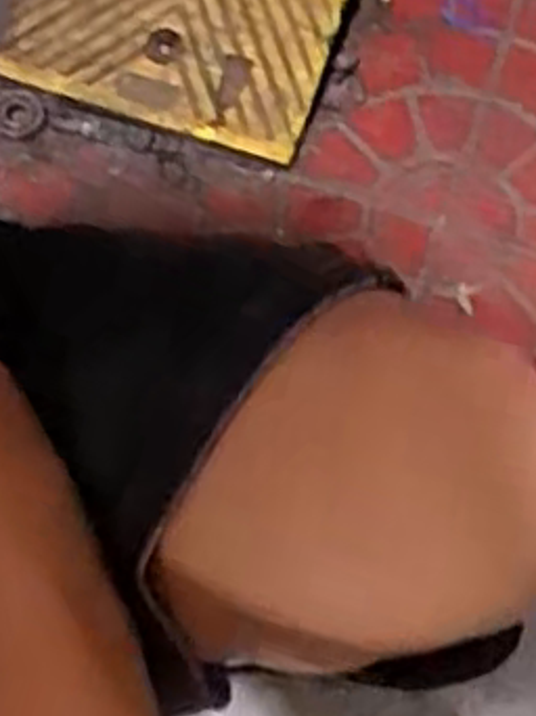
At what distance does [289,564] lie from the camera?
35.9 centimetres

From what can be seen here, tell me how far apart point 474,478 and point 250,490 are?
0.211 feet

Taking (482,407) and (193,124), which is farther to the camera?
(193,124)

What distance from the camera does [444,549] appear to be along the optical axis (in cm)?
35.6

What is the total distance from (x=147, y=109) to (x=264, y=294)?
0.637 metres

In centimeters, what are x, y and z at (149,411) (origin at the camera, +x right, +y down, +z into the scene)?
(-3.5, 1.6, 37.9)

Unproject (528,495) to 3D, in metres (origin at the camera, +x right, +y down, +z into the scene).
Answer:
(0.075, 0.039, 0.360)

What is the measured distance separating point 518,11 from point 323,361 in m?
0.763

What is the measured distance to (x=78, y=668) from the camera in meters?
0.358

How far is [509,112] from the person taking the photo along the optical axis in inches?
39.25

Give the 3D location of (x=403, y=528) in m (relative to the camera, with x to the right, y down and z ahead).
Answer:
(0.038, 0.048, 0.357)

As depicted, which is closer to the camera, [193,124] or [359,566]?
[359,566]

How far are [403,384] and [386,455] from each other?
0.068ft

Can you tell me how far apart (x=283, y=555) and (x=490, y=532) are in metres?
0.060

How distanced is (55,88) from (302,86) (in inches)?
7.58

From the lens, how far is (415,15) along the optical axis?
1034mm

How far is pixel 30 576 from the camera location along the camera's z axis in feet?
1.169

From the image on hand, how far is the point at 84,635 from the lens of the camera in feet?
1.189

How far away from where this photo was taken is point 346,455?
14.19 inches

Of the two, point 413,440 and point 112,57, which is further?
point 112,57

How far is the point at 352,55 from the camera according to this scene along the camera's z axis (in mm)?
1016
